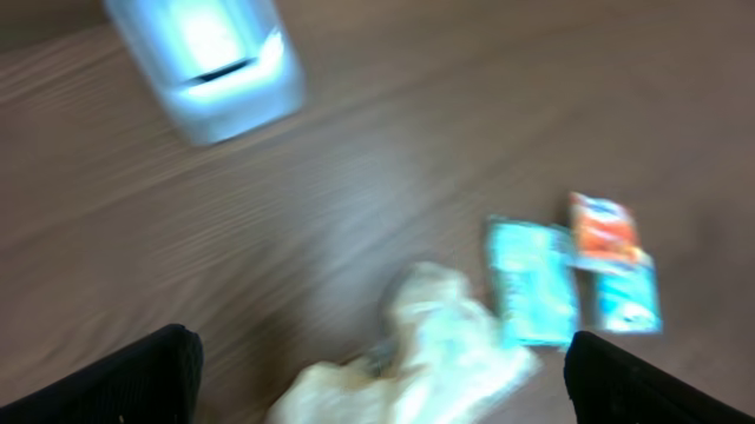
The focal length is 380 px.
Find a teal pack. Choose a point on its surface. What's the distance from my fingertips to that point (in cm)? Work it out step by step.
Where the fingertips would meet: pixel (375, 348), depth ≈ 9.5 cm
Teal pack: pixel (531, 247), depth ≈ 35.7 cm
Ahead = object depth - fingertip depth = 35.7 - 9.5 = 26.2 cm
Right of the fingertips ≈ 14.3 cm
Down from the fingertips ≈ -0.1 cm
Distance = √(ahead² + right² + down²) = √(26.2² + 14.3² + (-0.1)²) = 29.8 cm
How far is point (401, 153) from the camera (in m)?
0.376
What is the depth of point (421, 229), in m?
0.366
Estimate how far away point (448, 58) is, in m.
0.400
